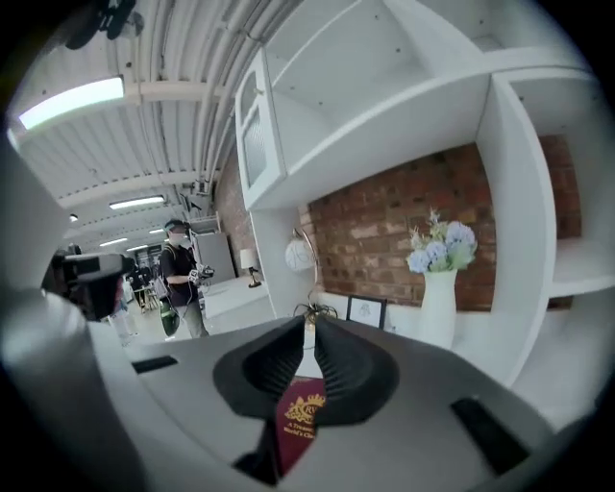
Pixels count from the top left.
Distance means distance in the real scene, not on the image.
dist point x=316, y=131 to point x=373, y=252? Taking depth into account, point x=316, y=131 and point x=373, y=252 are 483 millimeters apart.
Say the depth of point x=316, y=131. The depth of point x=316, y=131 is 417 millimeters.
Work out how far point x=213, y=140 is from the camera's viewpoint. The distance from the camera to point x=213, y=140 is 1427 millimeters.
